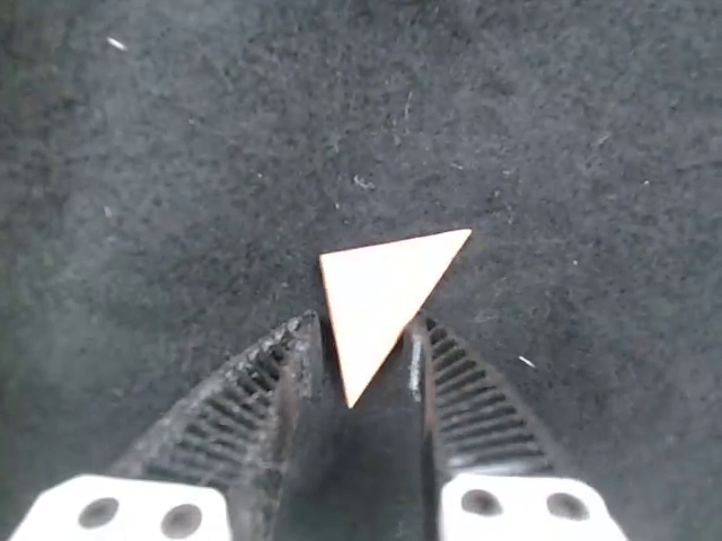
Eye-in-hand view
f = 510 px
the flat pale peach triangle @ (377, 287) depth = 12 centimetres
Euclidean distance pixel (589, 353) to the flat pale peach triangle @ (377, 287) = 6 centimetres
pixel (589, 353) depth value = 13 centimetres
